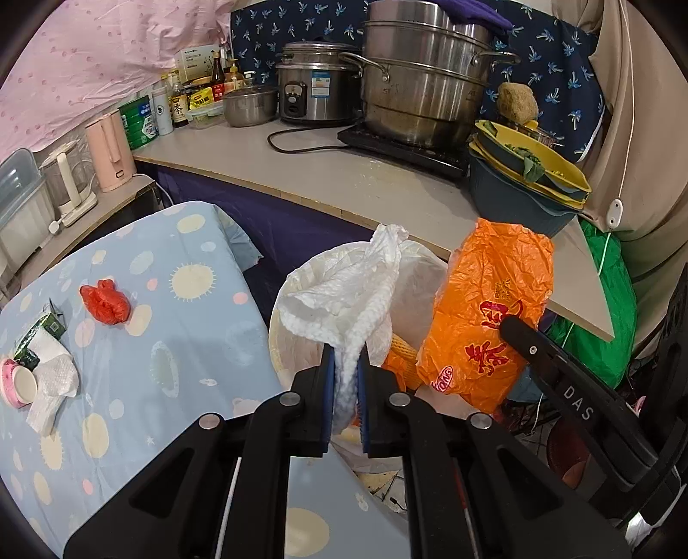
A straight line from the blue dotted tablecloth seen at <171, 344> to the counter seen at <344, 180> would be 37.0 centimetres long.
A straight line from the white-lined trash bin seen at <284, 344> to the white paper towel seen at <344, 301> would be 14.6 centimetres long.
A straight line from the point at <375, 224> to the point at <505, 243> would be 21.9 centimetres long.
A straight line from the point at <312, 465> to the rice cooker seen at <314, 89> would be 76.1 centimetres long.
